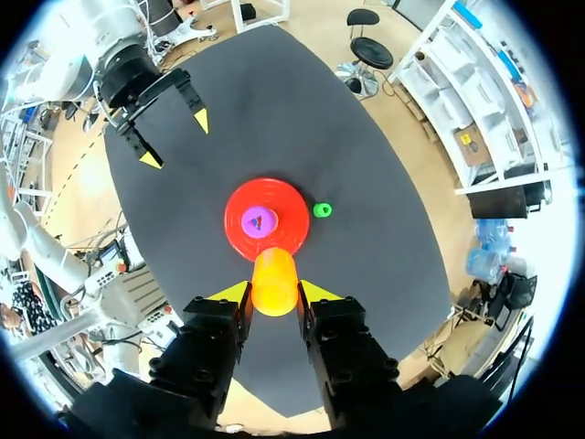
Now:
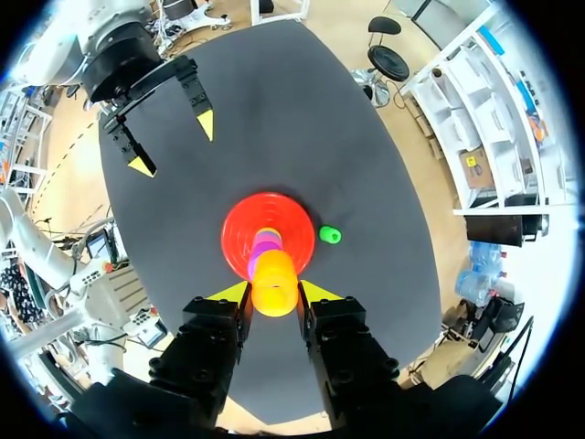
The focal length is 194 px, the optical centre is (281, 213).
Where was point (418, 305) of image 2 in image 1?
[421, 277]
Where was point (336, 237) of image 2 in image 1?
[327, 210]
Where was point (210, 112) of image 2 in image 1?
[204, 109]
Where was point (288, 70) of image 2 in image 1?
[272, 70]
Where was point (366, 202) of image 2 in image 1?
[355, 179]
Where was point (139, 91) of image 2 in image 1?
[145, 98]
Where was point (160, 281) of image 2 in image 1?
[170, 271]
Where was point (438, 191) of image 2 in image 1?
[436, 173]
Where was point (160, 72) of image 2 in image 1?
[161, 83]
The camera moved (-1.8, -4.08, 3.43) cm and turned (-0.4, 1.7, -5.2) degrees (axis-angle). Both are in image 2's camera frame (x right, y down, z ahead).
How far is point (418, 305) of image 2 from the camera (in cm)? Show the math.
In image 1: (421, 277)
Lens distortion: too large to triangulate
Depth by eye ≈ 37.5 cm
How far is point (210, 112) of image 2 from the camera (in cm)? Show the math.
In image 1: (204, 109)
Lens distortion: too large to triangulate
Depth by eye ≈ 18.4 cm
